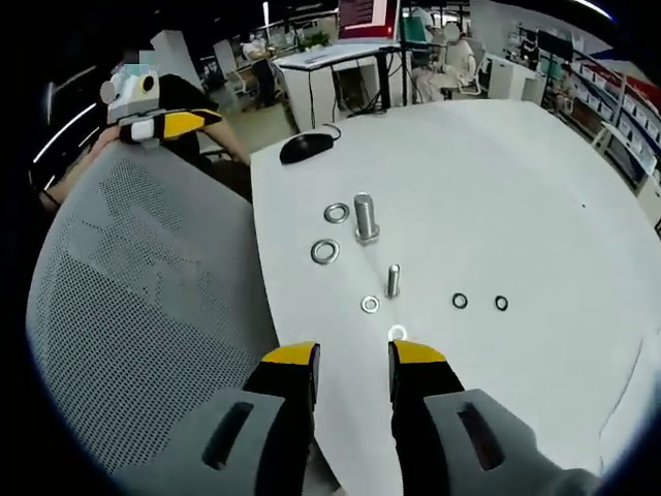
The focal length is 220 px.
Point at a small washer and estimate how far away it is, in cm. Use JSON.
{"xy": [322, 260], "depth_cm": 26.4}
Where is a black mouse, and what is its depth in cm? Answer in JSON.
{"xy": [302, 147], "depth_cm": 38.4}
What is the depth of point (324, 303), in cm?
23.4
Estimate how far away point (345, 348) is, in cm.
20.3
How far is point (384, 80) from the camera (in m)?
0.614
